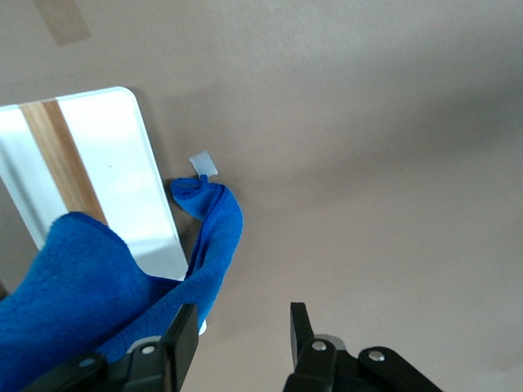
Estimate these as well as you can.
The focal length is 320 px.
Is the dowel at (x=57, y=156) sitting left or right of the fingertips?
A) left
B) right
A
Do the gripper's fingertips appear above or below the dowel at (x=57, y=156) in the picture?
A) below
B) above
A
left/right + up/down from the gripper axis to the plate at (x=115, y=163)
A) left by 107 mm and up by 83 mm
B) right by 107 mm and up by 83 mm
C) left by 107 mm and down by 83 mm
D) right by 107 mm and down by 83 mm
A
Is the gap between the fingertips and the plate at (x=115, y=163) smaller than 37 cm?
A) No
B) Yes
B
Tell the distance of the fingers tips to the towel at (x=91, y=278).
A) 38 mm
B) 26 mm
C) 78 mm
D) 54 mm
C
